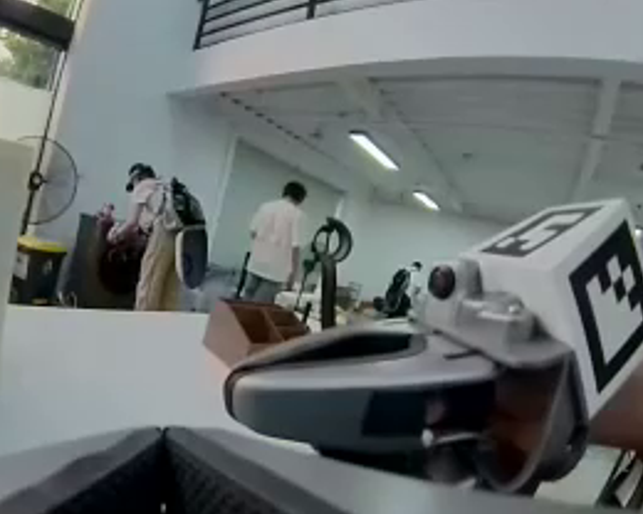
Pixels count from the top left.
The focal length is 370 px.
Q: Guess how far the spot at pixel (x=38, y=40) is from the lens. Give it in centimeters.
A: 239.8 centimeters, roughly.
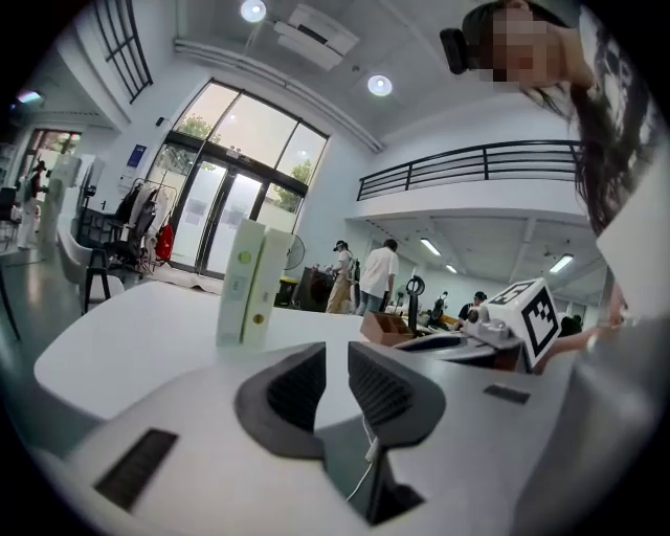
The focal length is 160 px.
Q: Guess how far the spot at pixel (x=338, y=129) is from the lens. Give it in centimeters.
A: 334.0 centimeters, roughly.
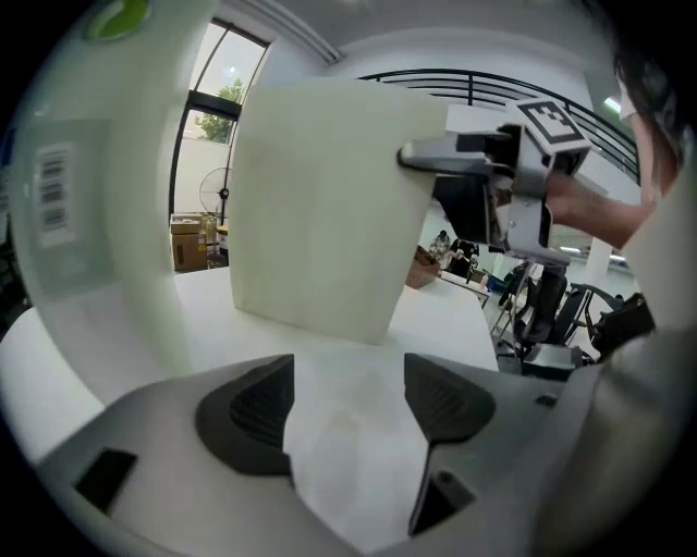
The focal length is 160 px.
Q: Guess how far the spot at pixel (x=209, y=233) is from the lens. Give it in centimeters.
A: 178.2 centimeters, roughly.
